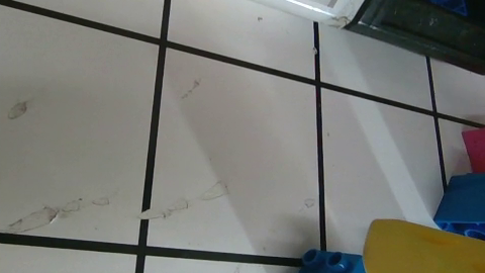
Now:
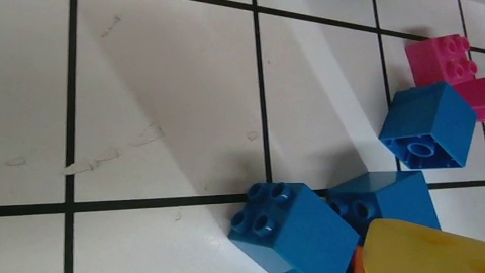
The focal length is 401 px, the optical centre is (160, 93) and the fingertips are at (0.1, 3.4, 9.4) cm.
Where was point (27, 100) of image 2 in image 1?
[115, 148]
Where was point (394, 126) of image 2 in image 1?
[450, 210]
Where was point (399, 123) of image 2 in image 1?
[456, 207]
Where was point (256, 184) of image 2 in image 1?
[311, 250]
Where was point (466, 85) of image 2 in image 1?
out of view
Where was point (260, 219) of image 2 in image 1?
out of view
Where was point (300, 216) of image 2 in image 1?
out of view
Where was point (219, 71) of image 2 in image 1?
[282, 138]
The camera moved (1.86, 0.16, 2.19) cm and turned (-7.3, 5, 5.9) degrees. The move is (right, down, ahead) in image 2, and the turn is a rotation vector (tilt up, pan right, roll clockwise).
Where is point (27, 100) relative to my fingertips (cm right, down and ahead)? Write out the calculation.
In image 1: (115, 148)
Lens distortion: small
Corrected for the turn = (115, 148) rotated by (7.3, -5, -5.9) degrees = (83, 103)
Disparity in x = 83 - 27 = 56 px
Pixels from centre = 83 - 160 = -77 px
Depth = (focal length * move right - pixels from centre * move ahead) / disparity = (401 * 1.86 - (-77) * 2.19) / 56 = (745.86 - (-168.63)) / 56 = 914.49 / 56 = 16.3 cm
Right of the camera = (x - centre x) * depth / focal length = (27 - 160) * 16.3 / 401 = -5.4 cm
Down from the camera = (y - centre y) * depth / focal length = (100 - 93) * 16.3 / 401 = 0.3 cm
Offset = (right, down, depth) - fingertips = (-5.4, 0.3, 16.3) - (0.1, 3.4, 9.4) = (-5.5, -3.1, 6.9) cm
Would the fingertips close on that exact spot? no
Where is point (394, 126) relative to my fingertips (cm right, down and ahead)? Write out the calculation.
In image 1: (450, 210)
Lens distortion: small
Corrected for the turn = (450, 210) rotated by (7.3, -5, -5.9) degrees = (401, 125)
Disparity in x = 401 - 394 = 7 px, too small to triangulate
Depth by eye: about 23.7 cm
Right of the camera: about 14.0 cm
Down from the camera: about 2.0 cm
Offset = (right, down, depth) - fingertips = (14.0, 2.0, 23.7) - (0.1, 3.4, 9.4) = (13.9, -1.4, 14.3) cm
Would the fingertips close on that exact spot? no
